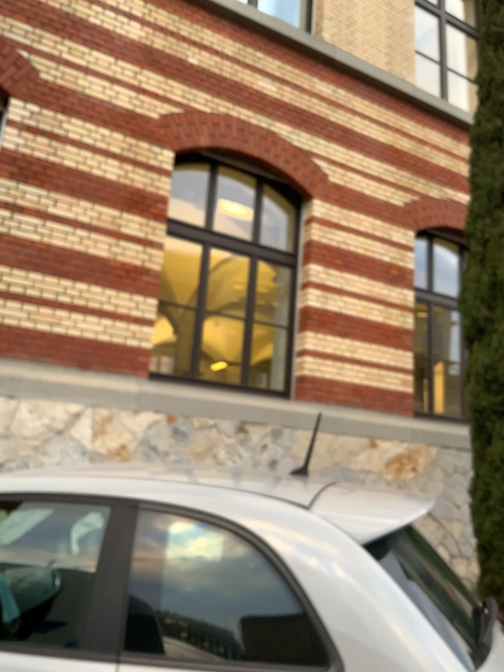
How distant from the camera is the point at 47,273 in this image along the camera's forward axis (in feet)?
16.2

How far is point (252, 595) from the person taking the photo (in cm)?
213

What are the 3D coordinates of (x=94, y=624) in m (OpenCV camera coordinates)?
(-0.39, 0.74, 1.43)

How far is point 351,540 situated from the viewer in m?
1.45

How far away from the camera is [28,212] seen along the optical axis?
4984 mm

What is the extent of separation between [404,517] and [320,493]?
9.2 inches

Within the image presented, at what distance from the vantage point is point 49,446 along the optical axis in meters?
4.55

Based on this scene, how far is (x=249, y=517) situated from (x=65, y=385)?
358 centimetres

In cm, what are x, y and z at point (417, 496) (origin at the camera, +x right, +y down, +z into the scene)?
(48, 49, 165)

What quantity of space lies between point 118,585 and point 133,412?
141 inches

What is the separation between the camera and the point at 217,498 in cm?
157

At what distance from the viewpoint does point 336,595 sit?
135cm

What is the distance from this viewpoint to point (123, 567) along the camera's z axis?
149 centimetres

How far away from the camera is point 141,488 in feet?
5.29

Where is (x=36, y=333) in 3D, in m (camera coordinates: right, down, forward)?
(-1.79, 0.04, 4.76)

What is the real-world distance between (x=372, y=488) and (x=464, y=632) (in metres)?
0.43

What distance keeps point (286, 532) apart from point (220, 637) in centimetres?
99
